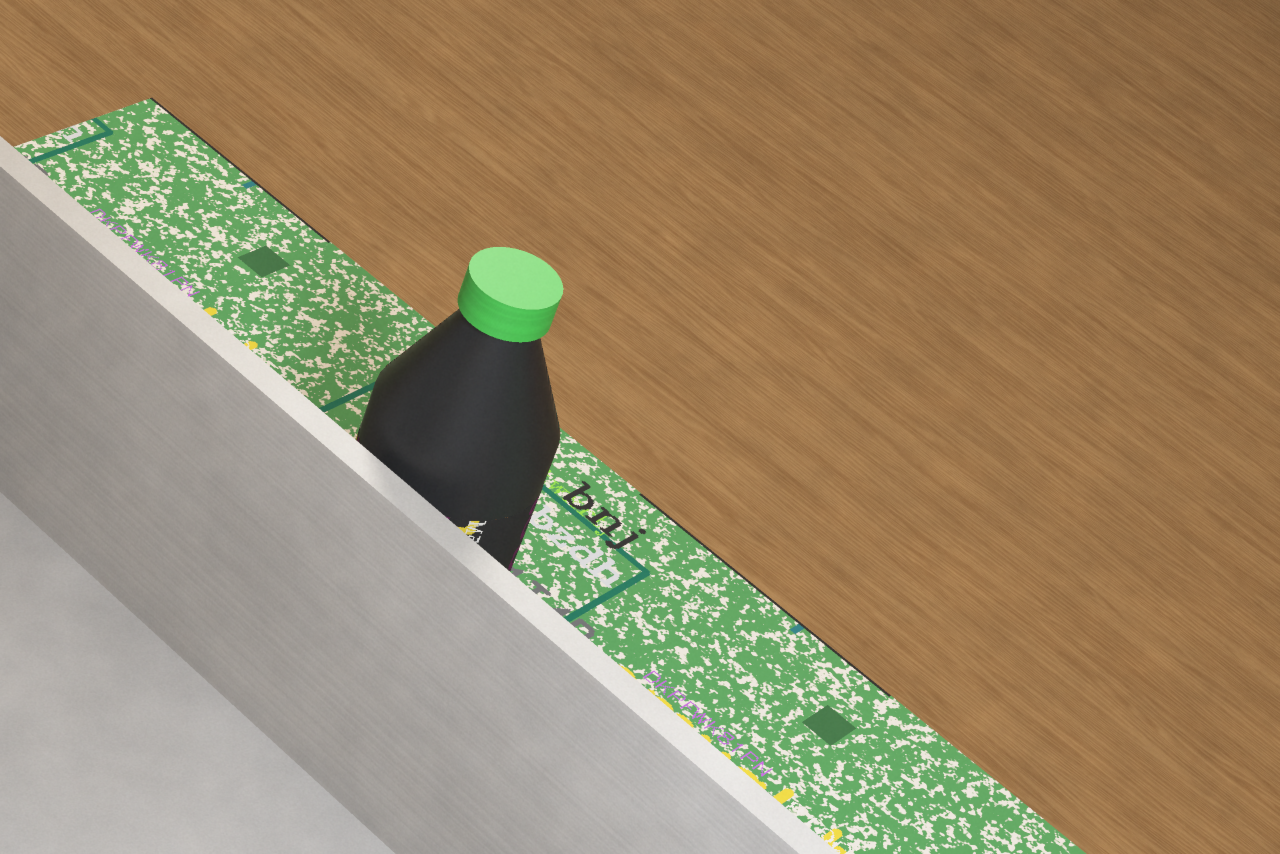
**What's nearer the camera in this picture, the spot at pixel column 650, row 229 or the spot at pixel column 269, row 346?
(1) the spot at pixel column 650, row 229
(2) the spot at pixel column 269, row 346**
(2) the spot at pixel column 269, row 346

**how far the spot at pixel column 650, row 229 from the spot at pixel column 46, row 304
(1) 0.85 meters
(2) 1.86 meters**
(2) 1.86 meters

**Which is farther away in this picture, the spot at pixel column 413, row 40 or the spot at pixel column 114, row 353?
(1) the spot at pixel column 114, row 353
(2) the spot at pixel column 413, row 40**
(2) the spot at pixel column 413, row 40

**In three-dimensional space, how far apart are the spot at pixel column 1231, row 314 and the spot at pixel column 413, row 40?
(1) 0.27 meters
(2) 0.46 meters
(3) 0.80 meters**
(3) 0.80 meters

